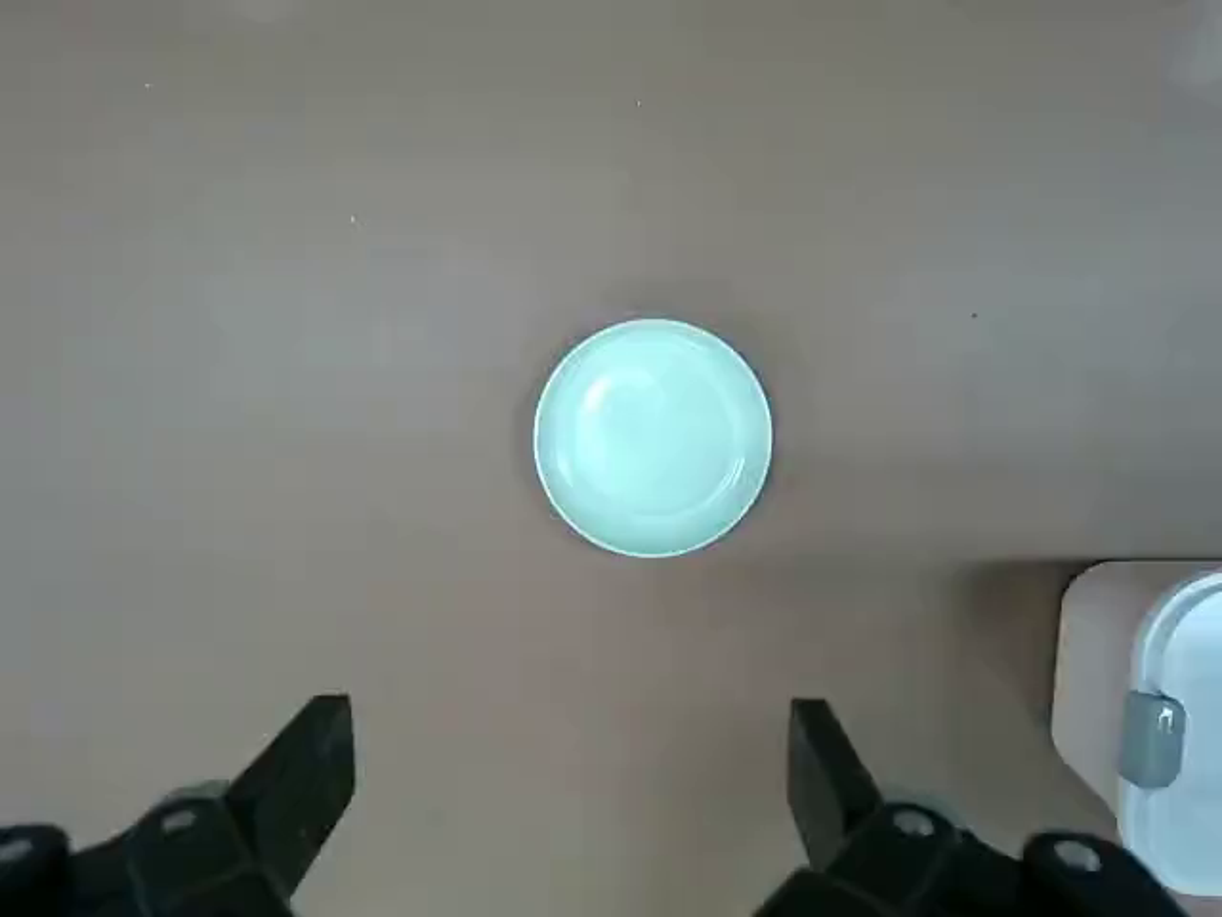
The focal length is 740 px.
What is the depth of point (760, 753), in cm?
66.6
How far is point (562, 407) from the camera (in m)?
0.623
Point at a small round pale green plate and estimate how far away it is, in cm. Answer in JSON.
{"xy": [652, 419], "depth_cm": 63.0}
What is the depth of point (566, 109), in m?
0.616
